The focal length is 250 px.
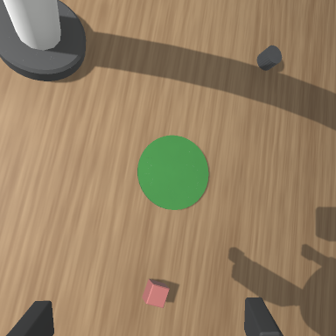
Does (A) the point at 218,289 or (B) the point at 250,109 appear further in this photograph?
(B) the point at 250,109

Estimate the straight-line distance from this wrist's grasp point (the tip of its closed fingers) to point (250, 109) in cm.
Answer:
33.4

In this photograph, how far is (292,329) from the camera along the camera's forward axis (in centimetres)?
34.6

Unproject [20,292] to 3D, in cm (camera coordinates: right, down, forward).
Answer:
(-14.2, 12.1, 25.0)

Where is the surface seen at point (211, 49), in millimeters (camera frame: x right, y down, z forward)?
(62, -170, 355)

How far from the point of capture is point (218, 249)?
323 millimetres

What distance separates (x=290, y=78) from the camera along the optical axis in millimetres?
400

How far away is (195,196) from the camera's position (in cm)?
31.7

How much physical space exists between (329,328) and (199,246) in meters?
0.255

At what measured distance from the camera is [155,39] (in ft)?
1.077

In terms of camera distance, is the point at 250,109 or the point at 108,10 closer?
the point at 108,10

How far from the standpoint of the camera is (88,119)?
11.39 inches

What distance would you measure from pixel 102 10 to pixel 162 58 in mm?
89

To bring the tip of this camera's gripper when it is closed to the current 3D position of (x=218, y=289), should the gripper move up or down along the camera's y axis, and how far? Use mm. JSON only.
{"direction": "down", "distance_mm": 101}

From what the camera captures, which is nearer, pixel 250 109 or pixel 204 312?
pixel 204 312

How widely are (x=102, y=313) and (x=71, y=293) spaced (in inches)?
1.56

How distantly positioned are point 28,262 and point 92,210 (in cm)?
7.6

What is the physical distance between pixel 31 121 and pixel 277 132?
330 mm

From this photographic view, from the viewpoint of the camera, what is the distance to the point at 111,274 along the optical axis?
0.913ft

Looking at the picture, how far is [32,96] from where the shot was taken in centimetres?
27.4

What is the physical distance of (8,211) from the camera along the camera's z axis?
255 millimetres

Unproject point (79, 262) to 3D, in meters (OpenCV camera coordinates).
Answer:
(-0.093, 0.100, 0.270)

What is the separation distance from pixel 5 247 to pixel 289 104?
418 mm

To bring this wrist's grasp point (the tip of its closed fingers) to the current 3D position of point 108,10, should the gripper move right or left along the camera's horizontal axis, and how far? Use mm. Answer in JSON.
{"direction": "left", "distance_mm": 66}

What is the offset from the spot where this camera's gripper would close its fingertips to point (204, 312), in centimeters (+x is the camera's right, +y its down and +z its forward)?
(5.3, 12.4, 21.6)
